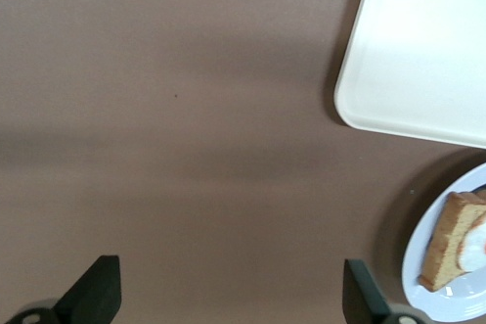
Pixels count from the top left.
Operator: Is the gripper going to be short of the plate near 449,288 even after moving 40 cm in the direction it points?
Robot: No
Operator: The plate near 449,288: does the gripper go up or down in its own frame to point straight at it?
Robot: down
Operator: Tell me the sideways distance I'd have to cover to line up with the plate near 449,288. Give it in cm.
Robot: 23.8 right
